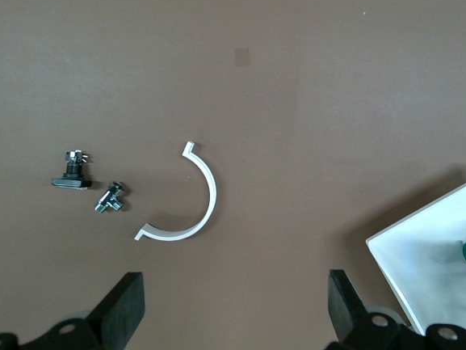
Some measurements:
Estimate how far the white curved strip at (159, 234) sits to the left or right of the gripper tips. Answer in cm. Left 16.3 centimeters.
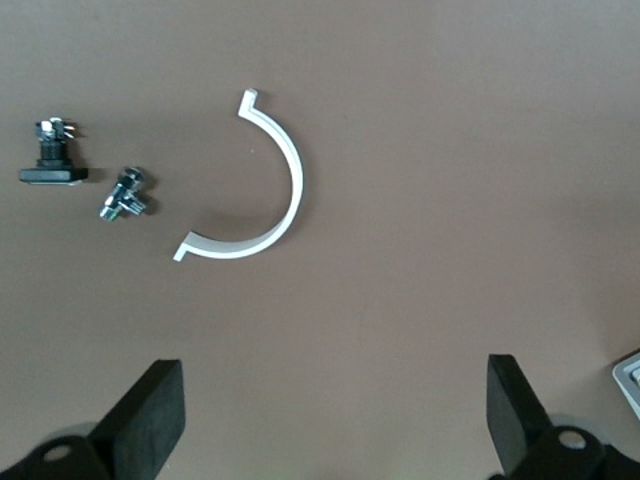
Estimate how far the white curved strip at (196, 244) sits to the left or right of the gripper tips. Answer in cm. Left 17.4 centimeters.
